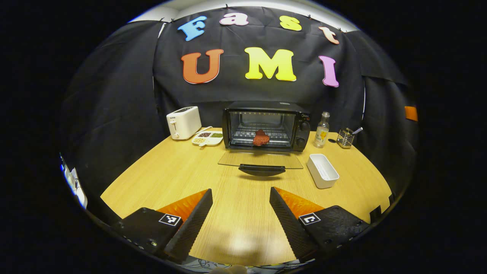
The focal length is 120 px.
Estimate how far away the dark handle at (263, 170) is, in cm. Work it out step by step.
Actual size ≈ 12.8 cm
Opposite edges: (238, 169), (285, 171)
Size in the image = sqrt((285 - 238)^2 + (171 - 169)^2) = 47 px
Depth = focal length * actual size / size in the image = 120 * 12.8 / 47 = 32.7 cm
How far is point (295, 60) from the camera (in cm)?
55.1
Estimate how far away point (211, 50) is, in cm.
55.4
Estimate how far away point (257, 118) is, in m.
0.642
